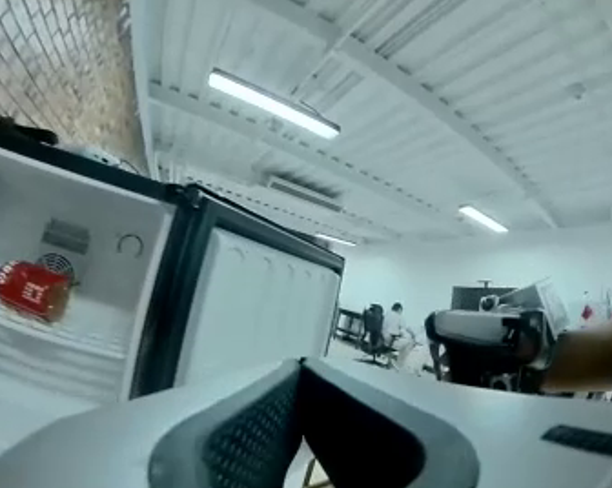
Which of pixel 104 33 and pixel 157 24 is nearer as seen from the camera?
pixel 104 33

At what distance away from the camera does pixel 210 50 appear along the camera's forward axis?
2068 mm

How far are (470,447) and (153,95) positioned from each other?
363.3 centimetres

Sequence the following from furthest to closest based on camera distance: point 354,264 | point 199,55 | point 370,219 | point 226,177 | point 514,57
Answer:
point 354,264, point 370,219, point 226,177, point 199,55, point 514,57

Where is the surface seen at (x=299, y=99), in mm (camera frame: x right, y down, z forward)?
(-57, -1476, 2558)

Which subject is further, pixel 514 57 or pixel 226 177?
pixel 226 177

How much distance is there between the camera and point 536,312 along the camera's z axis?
248mm

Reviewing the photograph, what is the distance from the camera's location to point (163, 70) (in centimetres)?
239.4

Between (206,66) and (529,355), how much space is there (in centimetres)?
304.7

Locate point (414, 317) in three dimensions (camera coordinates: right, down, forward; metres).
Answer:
(2.061, 1.428, 5.031)

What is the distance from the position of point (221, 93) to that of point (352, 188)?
2.627m

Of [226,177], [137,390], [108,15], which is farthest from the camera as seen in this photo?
[226,177]

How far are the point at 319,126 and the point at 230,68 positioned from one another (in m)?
1.089

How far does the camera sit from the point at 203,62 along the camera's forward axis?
88.14 inches

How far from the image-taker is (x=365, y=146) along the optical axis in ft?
10.677

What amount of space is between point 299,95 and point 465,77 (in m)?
1.456

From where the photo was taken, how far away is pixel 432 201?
439.1cm

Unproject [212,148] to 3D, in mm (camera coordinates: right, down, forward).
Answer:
(-1506, -1525, 4070)

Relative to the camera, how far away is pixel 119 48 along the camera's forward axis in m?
1.331

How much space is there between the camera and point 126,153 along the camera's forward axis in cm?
263.1

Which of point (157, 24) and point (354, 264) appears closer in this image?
point (157, 24)

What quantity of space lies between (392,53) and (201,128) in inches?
108.29

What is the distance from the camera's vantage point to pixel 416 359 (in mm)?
4525
